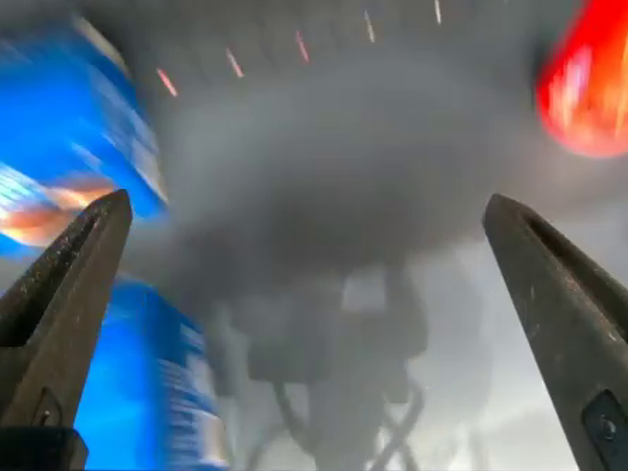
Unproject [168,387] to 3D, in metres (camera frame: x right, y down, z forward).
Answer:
(-0.057, 0.060, 0.177)

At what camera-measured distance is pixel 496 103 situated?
0.309 m

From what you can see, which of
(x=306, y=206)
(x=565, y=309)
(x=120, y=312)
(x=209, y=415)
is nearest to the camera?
(x=565, y=309)

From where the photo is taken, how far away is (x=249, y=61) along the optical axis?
0.321m

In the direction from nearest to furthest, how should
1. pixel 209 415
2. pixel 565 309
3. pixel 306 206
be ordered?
pixel 565 309 → pixel 209 415 → pixel 306 206

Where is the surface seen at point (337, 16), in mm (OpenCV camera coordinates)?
(16, -150, 317)

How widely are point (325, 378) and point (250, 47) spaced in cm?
22.3

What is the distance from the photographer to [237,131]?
0.309m

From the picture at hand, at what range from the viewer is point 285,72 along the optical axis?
0.329 metres

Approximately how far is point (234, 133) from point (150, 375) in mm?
189

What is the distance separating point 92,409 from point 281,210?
0.159 metres

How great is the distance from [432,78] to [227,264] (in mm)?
186

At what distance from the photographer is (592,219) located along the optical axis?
0.277m

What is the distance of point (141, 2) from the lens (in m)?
0.271

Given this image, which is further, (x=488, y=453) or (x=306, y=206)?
(x=306, y=206)

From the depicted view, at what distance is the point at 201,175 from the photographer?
0.296 metres

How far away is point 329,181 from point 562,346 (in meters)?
0.207

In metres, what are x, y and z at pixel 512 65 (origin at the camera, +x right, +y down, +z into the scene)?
(0.132, -0.114, 0.321)

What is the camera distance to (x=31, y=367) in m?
0.070

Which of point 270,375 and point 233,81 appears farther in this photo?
point 233,81

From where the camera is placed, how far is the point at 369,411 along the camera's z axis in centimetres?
23.6

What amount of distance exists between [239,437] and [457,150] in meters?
0.211

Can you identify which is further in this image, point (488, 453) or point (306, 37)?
point (306, 37)
